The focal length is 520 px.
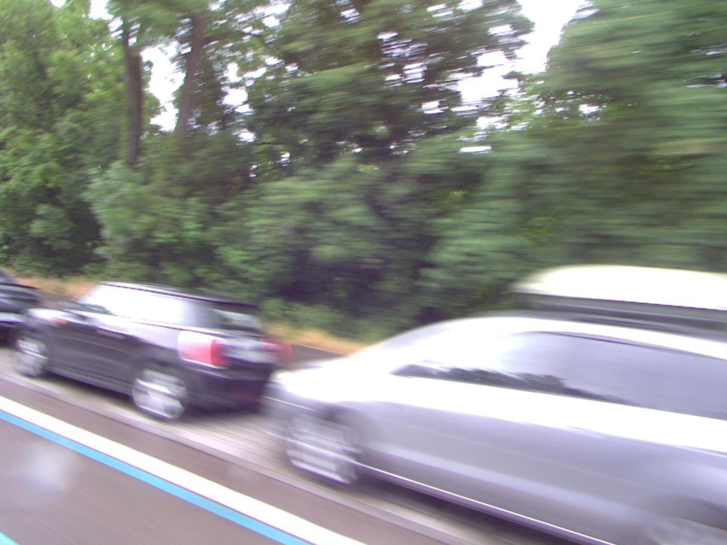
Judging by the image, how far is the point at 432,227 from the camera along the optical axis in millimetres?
13002

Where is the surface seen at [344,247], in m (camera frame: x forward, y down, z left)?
(12.13, -0.54, 0.45)

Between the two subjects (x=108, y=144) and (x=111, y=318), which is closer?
(x=111, y=318)

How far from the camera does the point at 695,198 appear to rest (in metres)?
6.91

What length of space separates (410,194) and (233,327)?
21.3 ft

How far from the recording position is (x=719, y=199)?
731 cm

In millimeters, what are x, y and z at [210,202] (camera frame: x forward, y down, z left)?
(17485, -2253, 5119)

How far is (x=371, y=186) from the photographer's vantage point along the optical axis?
1217 centimetres

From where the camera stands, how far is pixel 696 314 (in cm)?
364

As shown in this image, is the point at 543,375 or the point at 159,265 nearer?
the point at 543,375

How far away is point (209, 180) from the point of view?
17.9 meters

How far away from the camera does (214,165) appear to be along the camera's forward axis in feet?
57.0

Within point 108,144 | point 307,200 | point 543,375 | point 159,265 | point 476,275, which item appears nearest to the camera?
point 543,375

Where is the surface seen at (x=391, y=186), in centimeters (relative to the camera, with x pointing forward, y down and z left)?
(1291, -200, -67)

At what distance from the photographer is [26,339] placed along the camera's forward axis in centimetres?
666

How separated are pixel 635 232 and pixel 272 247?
8300mm

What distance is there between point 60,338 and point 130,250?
11827 mm

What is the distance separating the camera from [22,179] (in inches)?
721

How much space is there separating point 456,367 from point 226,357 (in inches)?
98.0

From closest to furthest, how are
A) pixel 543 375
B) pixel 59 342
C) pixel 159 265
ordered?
pixel 543 375 < pixel 59 342 < pixel 159 265

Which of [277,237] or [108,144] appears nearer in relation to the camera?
[277,237]

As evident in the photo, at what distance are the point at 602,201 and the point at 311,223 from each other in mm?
5766

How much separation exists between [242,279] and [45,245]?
7567mm
